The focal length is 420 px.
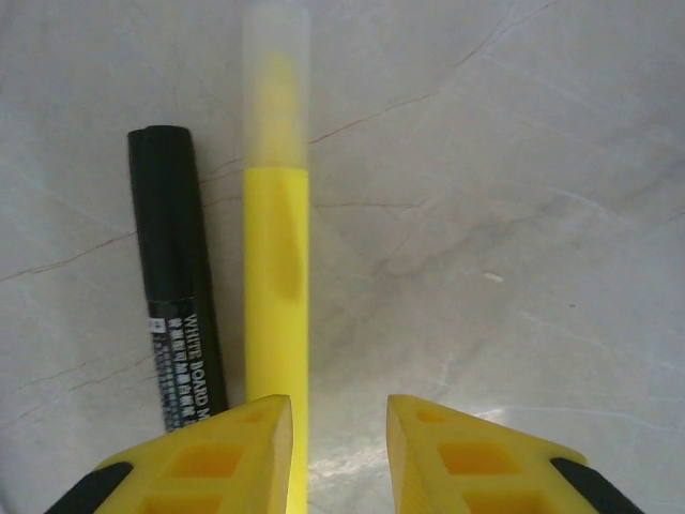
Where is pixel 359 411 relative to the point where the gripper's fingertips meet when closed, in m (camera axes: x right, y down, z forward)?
(0.005, 0.007, 0.022)

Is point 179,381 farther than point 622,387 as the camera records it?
No

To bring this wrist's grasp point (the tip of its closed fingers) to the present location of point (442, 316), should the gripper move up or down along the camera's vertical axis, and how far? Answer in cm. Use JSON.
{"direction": "up", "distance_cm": 2.0}

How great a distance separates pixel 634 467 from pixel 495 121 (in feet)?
0.357

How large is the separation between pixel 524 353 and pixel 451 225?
4.2 centimetres

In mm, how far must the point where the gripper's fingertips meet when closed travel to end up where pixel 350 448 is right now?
29

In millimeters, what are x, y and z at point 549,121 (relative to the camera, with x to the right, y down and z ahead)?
(56, -36, 108)

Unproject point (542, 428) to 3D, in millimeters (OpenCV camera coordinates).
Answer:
(59, 49, 119)

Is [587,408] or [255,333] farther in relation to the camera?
[587,408]

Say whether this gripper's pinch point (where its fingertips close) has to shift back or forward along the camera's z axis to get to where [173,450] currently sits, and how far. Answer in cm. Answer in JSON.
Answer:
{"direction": "back", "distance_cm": 2.6}

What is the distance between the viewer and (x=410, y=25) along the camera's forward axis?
10.3cm

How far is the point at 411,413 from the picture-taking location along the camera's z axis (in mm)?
79

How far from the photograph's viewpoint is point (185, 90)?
0.332ft

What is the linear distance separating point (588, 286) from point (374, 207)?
2.50 inches

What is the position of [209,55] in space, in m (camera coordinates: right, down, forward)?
(-0.031, -0.049, 0.101)

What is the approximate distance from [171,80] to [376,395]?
0.096 m

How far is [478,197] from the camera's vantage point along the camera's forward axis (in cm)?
11.0

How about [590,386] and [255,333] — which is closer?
[255,333]

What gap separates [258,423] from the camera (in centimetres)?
7.6

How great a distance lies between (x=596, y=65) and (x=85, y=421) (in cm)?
16.3

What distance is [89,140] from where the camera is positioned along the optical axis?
10.1cm

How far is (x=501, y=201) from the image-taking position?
0.110 meters

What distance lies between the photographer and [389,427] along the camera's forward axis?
8.9cm

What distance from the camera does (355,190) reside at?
10.7 centimetres

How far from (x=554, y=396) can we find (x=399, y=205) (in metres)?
0.071
